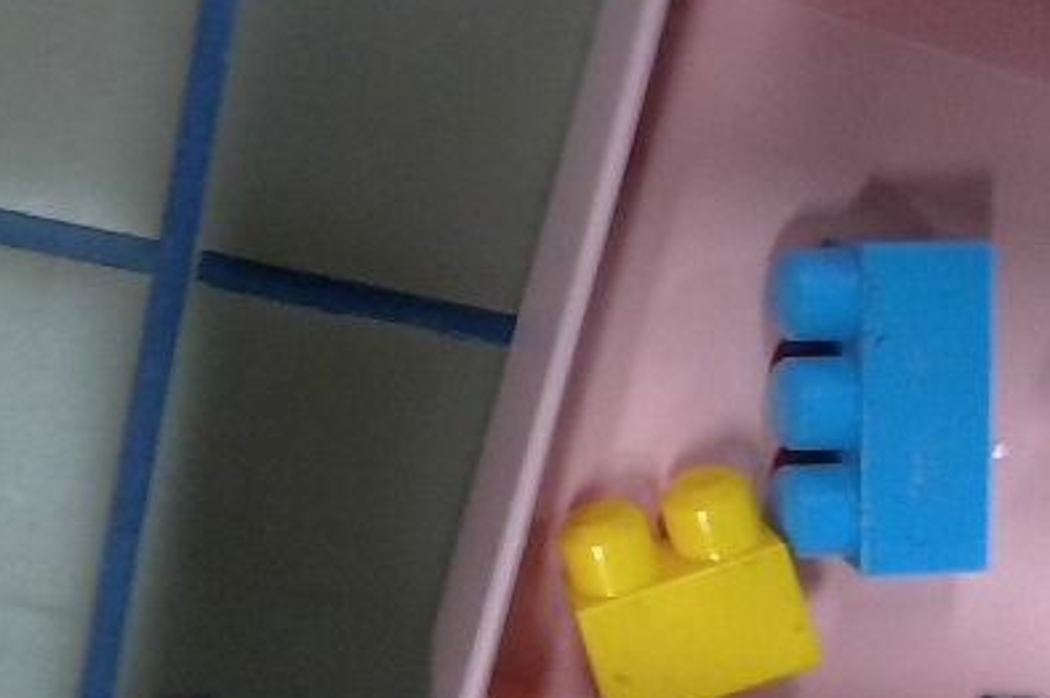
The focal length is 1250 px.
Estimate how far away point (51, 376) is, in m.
0.35
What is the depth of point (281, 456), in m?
0.36
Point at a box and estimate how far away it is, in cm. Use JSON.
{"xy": [848, 51], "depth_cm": 36.0}
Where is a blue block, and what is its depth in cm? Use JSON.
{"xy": [894, 400], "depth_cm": 34.4}
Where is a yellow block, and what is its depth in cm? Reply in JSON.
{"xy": [694, 619], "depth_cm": 36.0}
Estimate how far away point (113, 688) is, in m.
0.37
